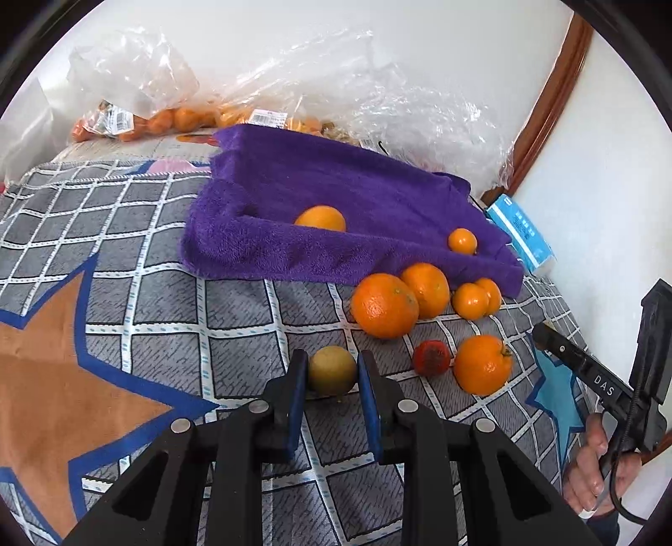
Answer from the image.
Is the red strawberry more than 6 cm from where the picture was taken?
yes
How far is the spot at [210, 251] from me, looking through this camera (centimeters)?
13.2 cm
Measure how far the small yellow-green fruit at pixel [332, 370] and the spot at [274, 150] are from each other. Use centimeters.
24.5 cm
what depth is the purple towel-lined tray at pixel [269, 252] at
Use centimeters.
14.0 cm
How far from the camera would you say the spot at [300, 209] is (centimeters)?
21.2 cm
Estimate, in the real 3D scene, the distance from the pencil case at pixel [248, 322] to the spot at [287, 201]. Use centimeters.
I can't find the pencil case in this picture.
